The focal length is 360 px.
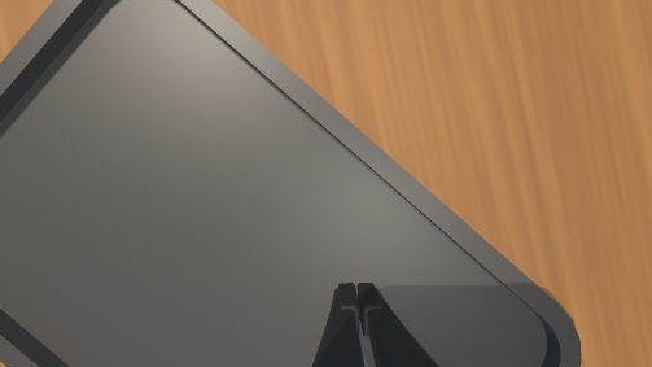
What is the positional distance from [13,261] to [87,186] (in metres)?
0.040

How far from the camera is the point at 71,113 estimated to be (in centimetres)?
13.6

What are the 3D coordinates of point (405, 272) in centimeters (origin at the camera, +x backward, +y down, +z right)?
(-14.1, 3.4, 3.1)

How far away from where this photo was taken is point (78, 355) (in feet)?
0.468

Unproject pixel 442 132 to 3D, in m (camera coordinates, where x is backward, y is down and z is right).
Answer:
(-0.140, -0.020, 0.046)

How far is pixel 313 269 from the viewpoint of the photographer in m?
0.140

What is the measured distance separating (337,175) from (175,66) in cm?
7.4

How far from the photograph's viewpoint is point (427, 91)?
0.139 meters

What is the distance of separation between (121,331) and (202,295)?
3.4 cm

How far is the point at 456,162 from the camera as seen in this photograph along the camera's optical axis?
14.1 centimetres

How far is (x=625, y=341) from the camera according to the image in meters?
0.145

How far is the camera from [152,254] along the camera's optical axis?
0.459 ft

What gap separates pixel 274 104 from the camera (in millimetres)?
136
